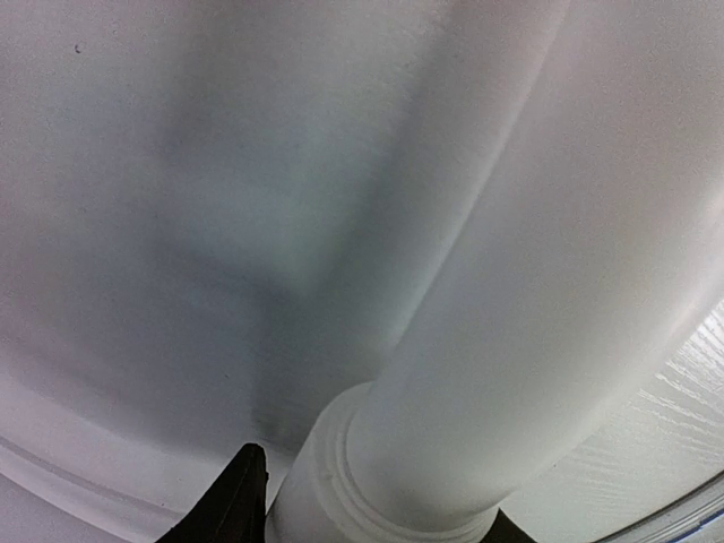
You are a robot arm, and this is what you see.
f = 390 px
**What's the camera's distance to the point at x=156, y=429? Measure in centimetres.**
Around 9.5 centimetres

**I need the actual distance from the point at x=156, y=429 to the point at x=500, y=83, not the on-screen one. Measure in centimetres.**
Around 11.6 centimetres

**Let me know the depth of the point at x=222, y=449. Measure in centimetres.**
Around 9.7 centimetres

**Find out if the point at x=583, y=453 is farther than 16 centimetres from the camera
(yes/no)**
No

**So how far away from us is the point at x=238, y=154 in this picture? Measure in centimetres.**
Around 4.8 centimetres

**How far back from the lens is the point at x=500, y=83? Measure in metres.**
Around 0.041 metres

